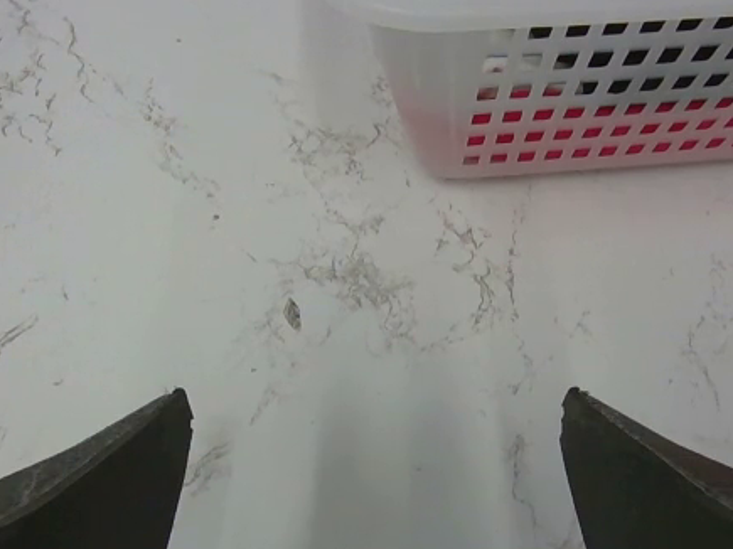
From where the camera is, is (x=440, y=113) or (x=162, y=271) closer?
(x=440, y=113)

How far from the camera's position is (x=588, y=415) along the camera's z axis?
129 millimetres

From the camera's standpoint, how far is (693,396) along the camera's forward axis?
0.700 feet

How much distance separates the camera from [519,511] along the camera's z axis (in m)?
0.20

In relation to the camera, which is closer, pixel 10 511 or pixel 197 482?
pixel 10 511

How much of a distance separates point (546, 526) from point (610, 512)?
0.08 meters

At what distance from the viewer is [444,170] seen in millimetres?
257

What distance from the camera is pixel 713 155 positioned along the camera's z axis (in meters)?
0.25

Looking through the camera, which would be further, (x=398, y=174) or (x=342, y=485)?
(x=398, y=174)

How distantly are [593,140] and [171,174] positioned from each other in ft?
0.56

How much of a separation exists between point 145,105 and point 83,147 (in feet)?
0.11

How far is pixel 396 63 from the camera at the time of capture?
0.20 meters

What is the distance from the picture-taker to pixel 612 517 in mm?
114

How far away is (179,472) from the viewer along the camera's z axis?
0.14m

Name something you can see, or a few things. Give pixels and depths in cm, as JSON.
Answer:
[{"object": "basket wall", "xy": [656, 85], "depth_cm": 20.9}]

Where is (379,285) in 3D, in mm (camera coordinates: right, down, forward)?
(5, 4, 245)

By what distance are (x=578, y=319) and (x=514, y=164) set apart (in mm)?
63

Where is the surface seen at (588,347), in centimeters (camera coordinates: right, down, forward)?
(7.7, 2.6, 22.6)
